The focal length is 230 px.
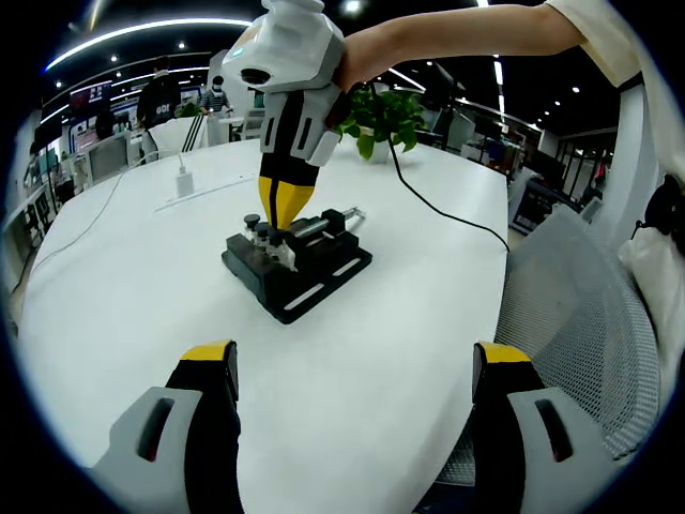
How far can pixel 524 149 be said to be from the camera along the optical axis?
3715mm

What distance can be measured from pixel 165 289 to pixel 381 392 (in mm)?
255

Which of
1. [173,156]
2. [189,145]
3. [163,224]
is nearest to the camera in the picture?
[163,224]

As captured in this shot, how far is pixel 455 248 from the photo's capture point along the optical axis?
366 millimetres

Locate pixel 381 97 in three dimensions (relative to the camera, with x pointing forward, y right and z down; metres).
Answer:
(0.644, 0.104, -0.522)

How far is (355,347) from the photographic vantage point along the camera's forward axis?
0.192m

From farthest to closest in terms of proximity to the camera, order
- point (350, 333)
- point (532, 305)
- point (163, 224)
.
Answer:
point (163, 224), point (532, 305), point (350, 333)

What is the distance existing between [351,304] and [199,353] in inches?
6.81

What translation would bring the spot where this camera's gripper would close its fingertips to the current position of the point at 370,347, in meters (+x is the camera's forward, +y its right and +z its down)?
(0.078, 0.015, 0.030)

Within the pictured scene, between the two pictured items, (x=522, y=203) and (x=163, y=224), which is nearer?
(x=163, y=224)

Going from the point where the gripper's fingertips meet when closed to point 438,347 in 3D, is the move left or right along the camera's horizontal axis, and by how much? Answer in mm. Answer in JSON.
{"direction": "right", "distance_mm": 83}

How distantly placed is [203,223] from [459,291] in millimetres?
406

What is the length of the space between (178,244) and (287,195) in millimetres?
225

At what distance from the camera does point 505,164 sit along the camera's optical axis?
12.868 ft

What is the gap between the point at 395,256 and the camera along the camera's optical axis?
320 millimetres

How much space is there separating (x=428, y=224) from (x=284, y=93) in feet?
1.160

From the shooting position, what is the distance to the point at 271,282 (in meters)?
0.199

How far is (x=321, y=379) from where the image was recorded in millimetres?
161

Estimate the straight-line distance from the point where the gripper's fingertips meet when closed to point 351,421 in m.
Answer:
0.072

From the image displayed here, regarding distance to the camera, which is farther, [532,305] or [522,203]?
[522,203]

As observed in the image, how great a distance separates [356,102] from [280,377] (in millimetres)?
808

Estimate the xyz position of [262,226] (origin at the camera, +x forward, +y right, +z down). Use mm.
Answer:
(217, -89, -25)

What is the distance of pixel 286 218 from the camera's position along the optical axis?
18.7 centimetres

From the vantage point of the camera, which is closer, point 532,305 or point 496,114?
point 532,305

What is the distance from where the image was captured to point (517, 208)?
219.2cm

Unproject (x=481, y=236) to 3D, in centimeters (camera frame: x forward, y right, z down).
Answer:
(43.0, 27.9, -3.2)

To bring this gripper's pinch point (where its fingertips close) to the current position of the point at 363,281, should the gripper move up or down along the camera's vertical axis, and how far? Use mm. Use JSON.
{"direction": "up", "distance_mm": 23}
